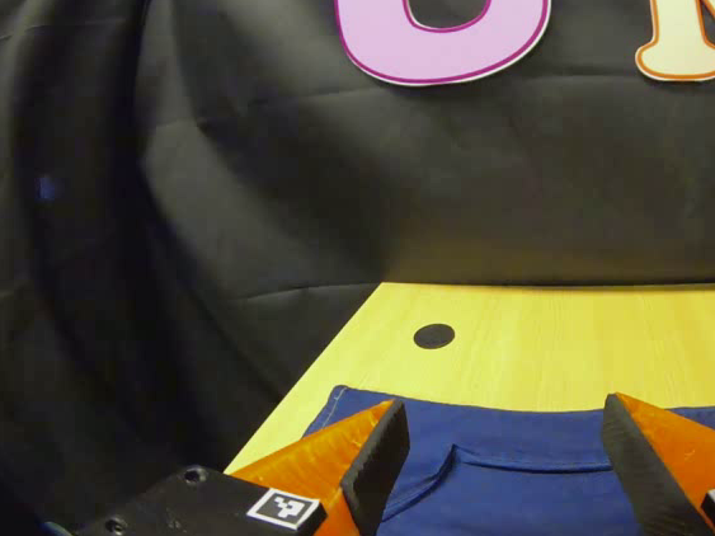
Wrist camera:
> how far the spot at pixel column 335, row 60 from the wooden table at pixel column 653, row 343
(Unit: millimetres) A rough figure will do.
~552 mm
> how far the spot at pixel column 653, row 29 from the spot at pixel column 452, row 305
(Unit: millimetres) A rough figure will do.
~483 mm
> how far the spot at pixel column 508, row 70 from the spot at pixel column 282, row 121
(Unit: millimetres) A rough figure will do.
~321 mm
